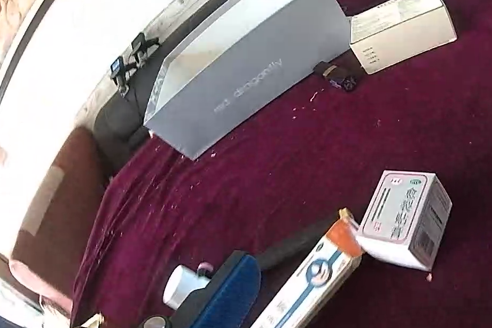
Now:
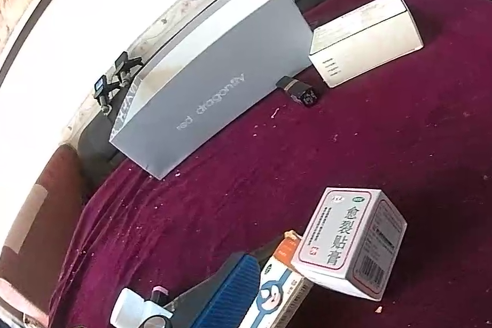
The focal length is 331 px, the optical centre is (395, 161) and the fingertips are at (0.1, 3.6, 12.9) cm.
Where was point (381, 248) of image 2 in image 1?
[434, 224]
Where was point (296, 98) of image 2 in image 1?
[336, 83]
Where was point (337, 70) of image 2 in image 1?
[376, 59]
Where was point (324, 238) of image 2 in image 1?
[386, 215]
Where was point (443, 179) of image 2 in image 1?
[482, 165]
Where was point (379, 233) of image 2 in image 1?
[433, 211]
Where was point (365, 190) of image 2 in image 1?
[421, 174]
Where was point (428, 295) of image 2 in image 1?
[471, 266]
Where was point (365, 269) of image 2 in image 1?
[422, 241]
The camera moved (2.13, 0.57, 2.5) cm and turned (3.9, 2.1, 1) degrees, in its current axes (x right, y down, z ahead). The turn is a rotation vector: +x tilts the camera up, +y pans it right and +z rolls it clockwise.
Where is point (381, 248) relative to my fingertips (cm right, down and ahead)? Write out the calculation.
Match in image 1: (434, 224)
Lens distortion: small
With the camera's turn undone = (434, 224) rotated by (-3.9, -2.1, -1) degrees = (424, 247)
Shift in x = 424 - 381 = 43 px
Pixels from centre = 424 - 395 = 29 px
Depth = (focal length * move right - pixels from centre * move ahead) / shift = (331 * 2.13 - 29 * 2.5) / 43 = (705.03 - 72.5) / 43 = 632.53 / 43 = 14.7 cm
Right of the camera = (x - centre x) * depth / focal length = (381 - 395) * 14.7 / 331 = -0.6 cm
Down from the camera = (y - centre y) * depth / focal length = (248 - 161) * 14.7 / 331 = 3.9 cm
From the fingertips = (right, down, depth) - fingertips = (-0.6, 3.9, 14.7) - (0.1, 3.6, 12.9) = (-0.7, 0.3, 1.8) cm
Would closing now pinch that exact spot? no
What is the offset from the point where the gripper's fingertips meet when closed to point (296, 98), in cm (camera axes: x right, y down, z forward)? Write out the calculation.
Match in image 1: (336, 83)
Lens distortion: too large to triangulate
Estimated depth ≈ 30.5 cm
Right of the camera ≈ -9.5 cm
Down from the camera ≈ -6.1 cm
From the fingertips = (right, down, depth) - fingertips = (-9.5, -6.1, 30.5) - (0.1, 3.6, 12.9) = (-9.6, -9.7, 17.6) cm
Would closing now pinch that exact spot? no
